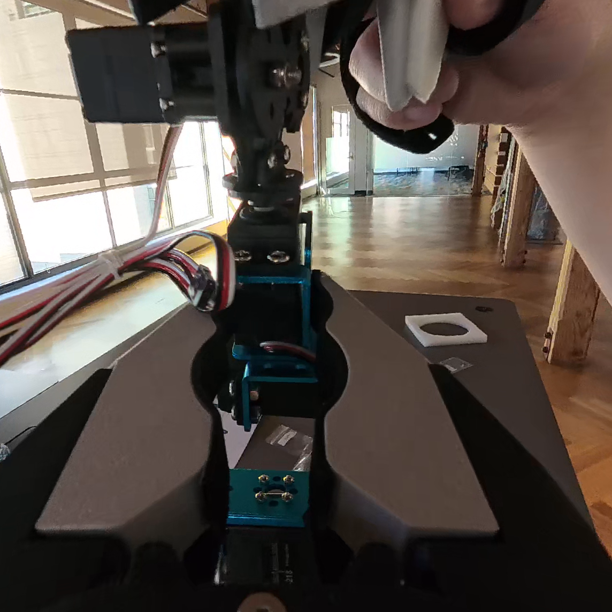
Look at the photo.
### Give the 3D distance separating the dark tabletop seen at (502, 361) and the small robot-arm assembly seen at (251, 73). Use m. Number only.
0.744

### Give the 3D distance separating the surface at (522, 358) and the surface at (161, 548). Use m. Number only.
0.790

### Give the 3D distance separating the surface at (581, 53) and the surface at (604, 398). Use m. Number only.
2.860

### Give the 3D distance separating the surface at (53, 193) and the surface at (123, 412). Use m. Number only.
4.885

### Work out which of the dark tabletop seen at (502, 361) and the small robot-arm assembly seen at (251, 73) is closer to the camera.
small robot-arm assembly

